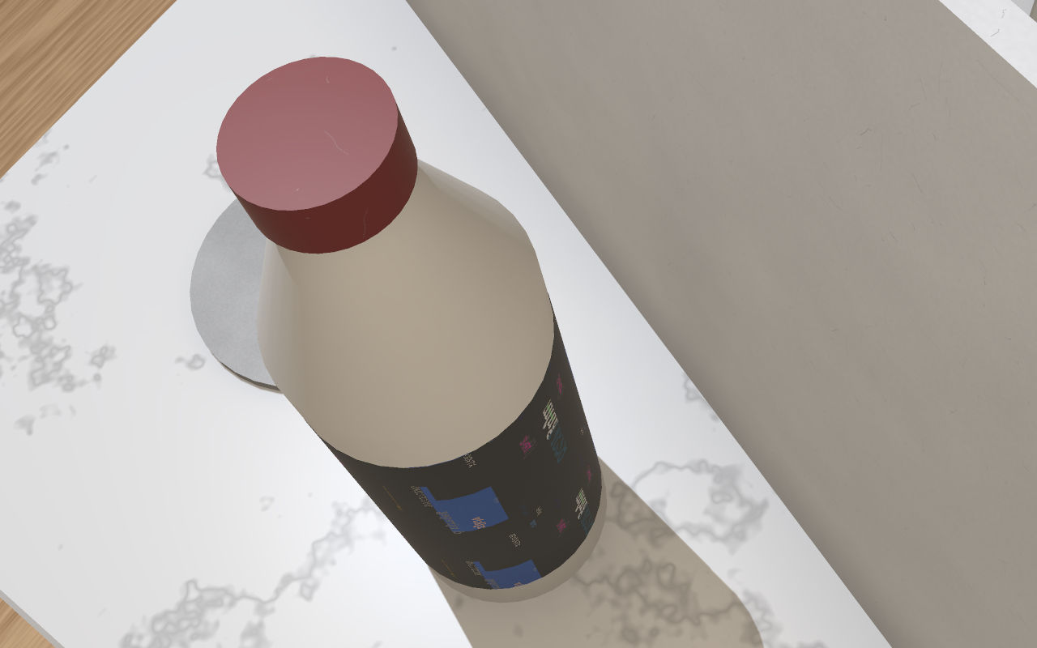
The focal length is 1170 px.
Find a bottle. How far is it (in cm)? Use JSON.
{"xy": [414, 333], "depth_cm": 20.9}
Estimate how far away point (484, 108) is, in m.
0.42
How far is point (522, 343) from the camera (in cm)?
22.5
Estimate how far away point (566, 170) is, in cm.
35.4
